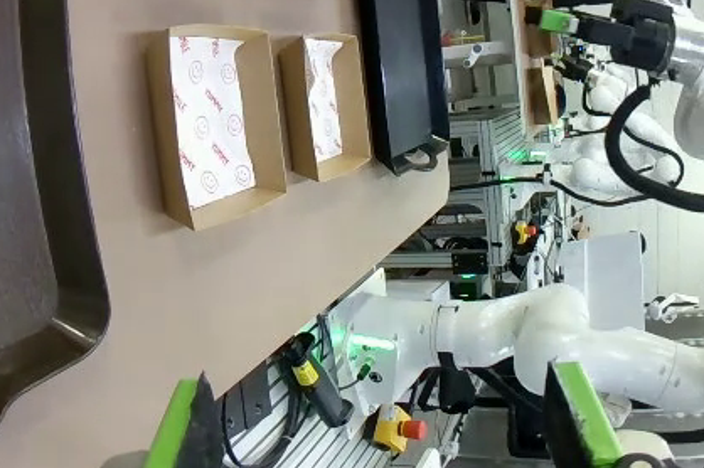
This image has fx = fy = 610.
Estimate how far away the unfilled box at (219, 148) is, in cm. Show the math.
True size: about 15.5 cm
Endpoints: (204, 24), (229, 220)
Size in pixels = sqrt((229 - 204)^2 + (220 - 24)^2) = 198 px
Distance from the camera = focal length * true size / size in pixels = 610 * 15.5 / 198 = 47.8 cm
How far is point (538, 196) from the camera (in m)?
3.029
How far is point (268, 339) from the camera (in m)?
0.543
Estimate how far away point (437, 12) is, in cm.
100.8
